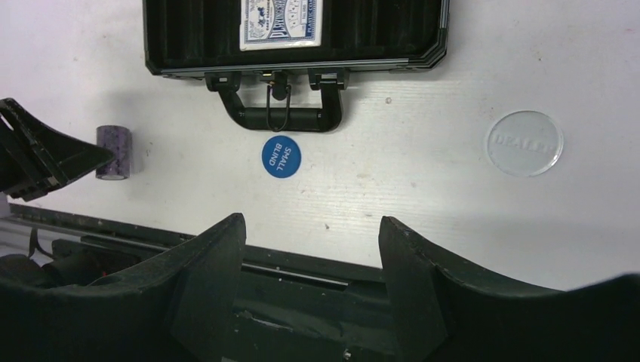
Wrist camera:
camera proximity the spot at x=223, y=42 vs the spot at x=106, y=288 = The spot at x=106, y=288
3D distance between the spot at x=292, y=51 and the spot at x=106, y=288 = 30 centimeters
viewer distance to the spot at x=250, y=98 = 38 centimeters
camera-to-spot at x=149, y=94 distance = 44 centimeters
